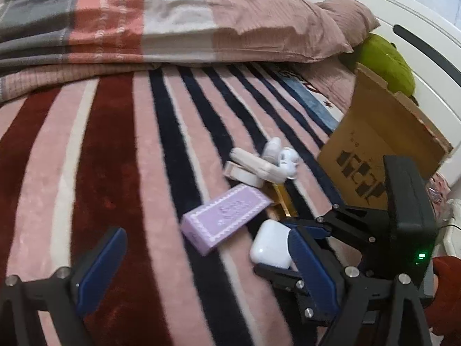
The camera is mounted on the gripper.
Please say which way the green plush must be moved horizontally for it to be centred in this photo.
left

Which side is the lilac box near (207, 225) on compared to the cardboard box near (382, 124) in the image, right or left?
left

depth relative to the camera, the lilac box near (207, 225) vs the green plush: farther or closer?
closer

